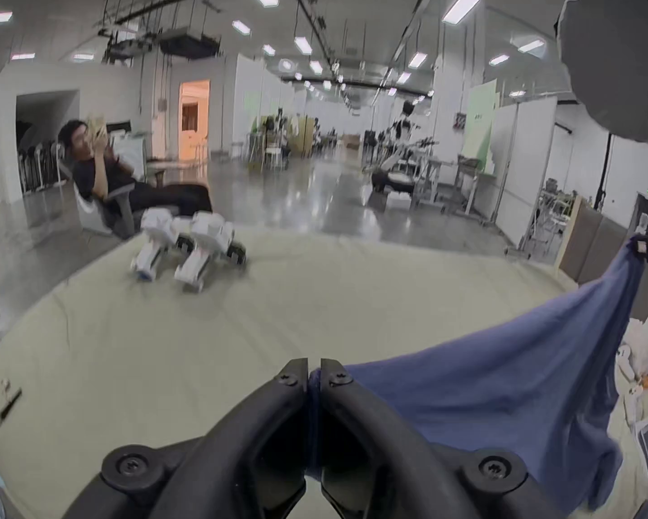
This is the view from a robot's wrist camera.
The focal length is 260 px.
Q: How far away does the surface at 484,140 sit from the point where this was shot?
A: 2975 mm
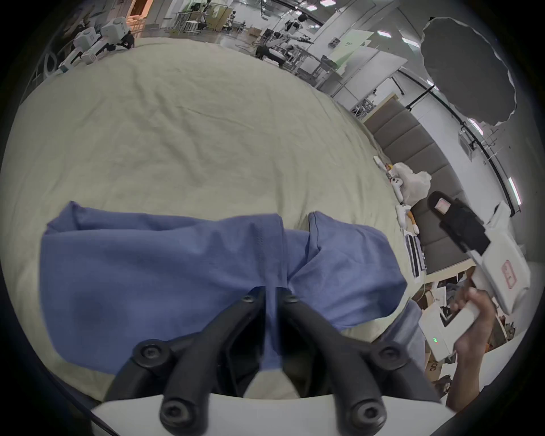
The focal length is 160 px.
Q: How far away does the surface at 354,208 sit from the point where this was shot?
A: 307 mm
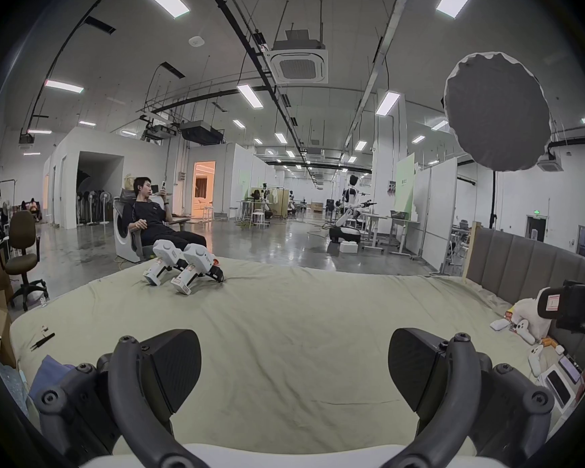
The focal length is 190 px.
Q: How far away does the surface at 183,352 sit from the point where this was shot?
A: 77 mm
